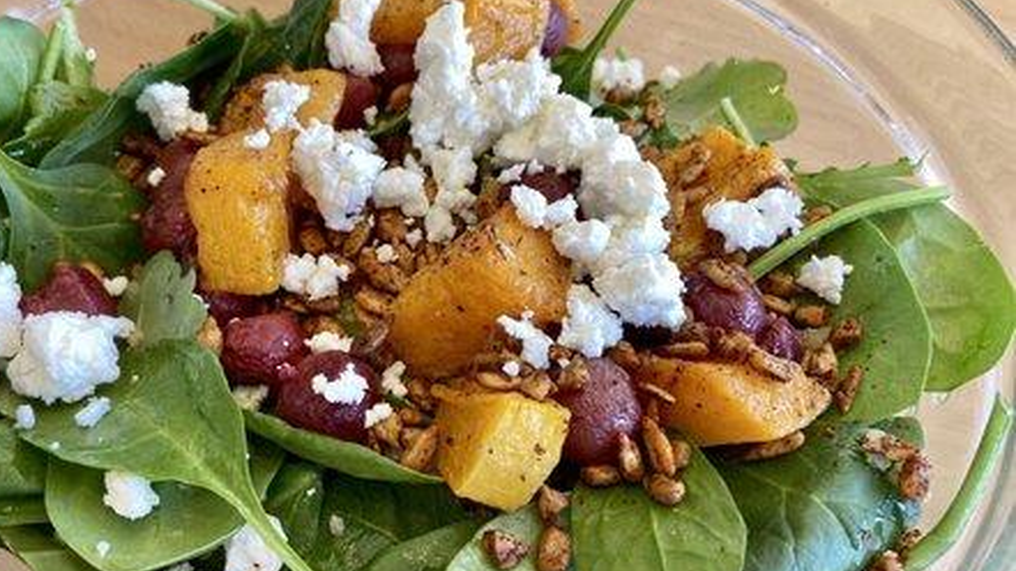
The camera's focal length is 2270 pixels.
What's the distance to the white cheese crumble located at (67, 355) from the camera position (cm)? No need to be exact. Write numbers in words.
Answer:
Thirty-eight centimetres
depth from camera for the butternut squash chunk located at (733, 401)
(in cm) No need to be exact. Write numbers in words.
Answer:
Thirty-eight centimetres
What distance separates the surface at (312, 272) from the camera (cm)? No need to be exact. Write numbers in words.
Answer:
Forty centimetres
